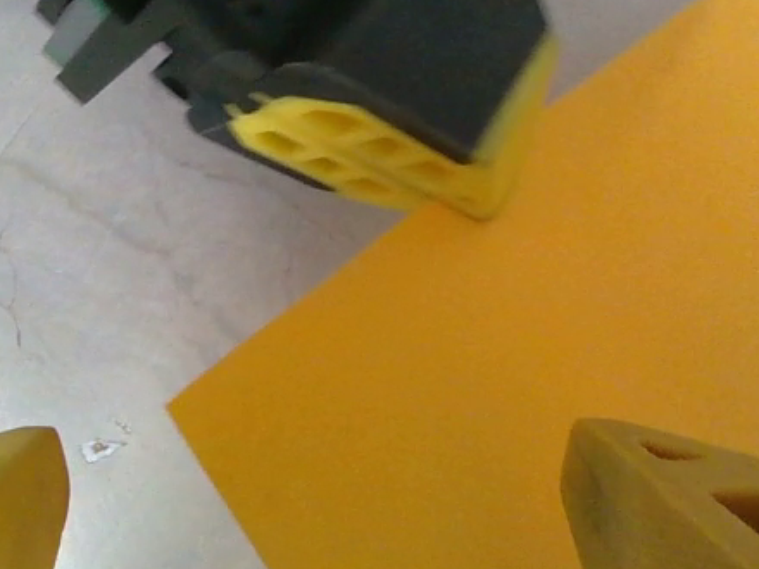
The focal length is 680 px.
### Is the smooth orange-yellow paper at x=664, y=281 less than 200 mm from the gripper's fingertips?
yes

